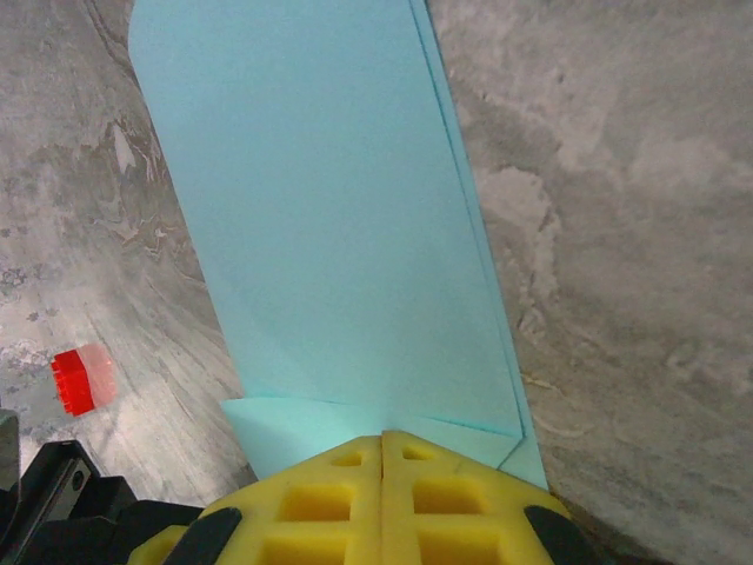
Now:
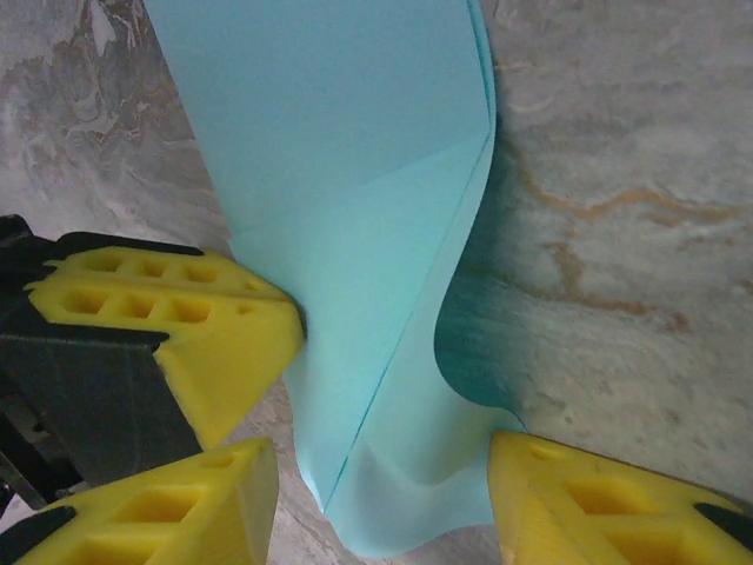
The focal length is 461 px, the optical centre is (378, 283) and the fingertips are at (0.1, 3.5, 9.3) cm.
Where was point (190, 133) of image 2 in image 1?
[202, 278]
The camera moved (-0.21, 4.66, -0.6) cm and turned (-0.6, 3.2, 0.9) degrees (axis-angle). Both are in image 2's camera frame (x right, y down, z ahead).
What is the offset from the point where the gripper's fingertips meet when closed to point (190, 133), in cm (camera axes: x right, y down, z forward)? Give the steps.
Same point in image 1: (202, 278)
Lens distortion: small
Corrected for the turn = (202, 278) rotated by (0.6, -3.2, -0.9) degrees = (172, 276)
Shift in y = 276 - 133 = 143 px
Pixels from centre = 276 - 283 = -7 px
Depth = (focal length × move down - pixels from centre × move ahead) / shift = (461 × 4.66 - (-7) × (-0.6)) / 143 = (2148.26 - 4.2) / 143 = 2144.06 / 143 = 15.0 cm
Right of the camera = (x - centre x) × depth / focal length = (190 - 378) × 15.0 / 461 = -6.1 cm
Down from the camera = (y - centre y) × depth / focal length = (133 - 283) × 15.0 / 461 = -4.9 cm
Offset = (right, down, depth) - fingertips = (-6.1, -4.9, 15.0) - (0.1, 3.5, 9.3) = (-6.2, -8.4, 5.7) cm
Would the fingertips close on that exact spot? no
